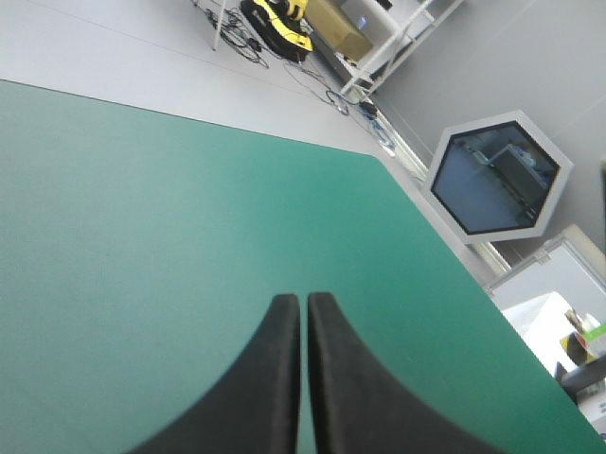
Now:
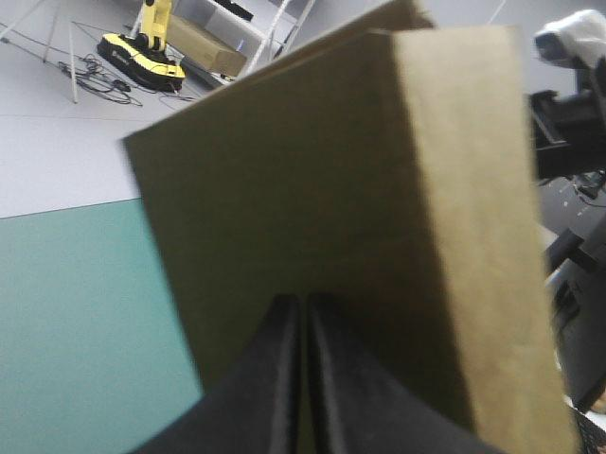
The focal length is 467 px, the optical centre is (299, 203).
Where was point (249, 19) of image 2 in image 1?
[387, 8]
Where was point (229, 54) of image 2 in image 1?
[358, 38]
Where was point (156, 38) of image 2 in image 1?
[296, 7]
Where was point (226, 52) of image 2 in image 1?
[355, 35]
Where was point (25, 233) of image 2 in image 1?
[249, 145]
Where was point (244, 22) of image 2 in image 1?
[382, 9]
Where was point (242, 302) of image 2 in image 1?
out of view
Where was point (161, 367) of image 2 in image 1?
[349, 297]
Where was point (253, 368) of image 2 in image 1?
on the gripper
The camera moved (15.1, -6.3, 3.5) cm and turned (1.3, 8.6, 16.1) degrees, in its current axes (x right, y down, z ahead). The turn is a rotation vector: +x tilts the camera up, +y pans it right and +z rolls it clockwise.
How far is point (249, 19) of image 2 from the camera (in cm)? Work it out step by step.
Same point in image 1: (387, 8)
Lens distortion: small
With the camera's turn undone = (387, 8) rotated by (-1.3, -8.6, -16.1) degrees = (262, 15)
Shift in x = 262 - 249 = 13 px
Pixels from centre = 262 - 299 = -37 px
Depth = (focal length * move right - pixels from centre * move ahead) / shift = (467 * 15.1 - (-37) * 3.5) / 13 = (7051.7 - (-129.5)) / 13 = 7181.2 / 13 = 552.4 cm
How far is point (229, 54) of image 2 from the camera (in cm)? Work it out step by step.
Same point in image 1: (358, 38)
Lens distortion: small
With the camera's turn undone = (358, 38) rotated by (-1.3, -8.6, -16.1) degrees = (242, 50)
Shift in x = 242 - 229 = 13 px
Pixels from centre = 242 - 299 = -57 px
Depth = (focal length * move right - pixels from centre * move ahead) / shift = (467 * 15.1 - (-57) * 3.5) / 13 = (7051.7 - (-199.5)) / 13 = 7251.2 / 13 = 557.8 cm
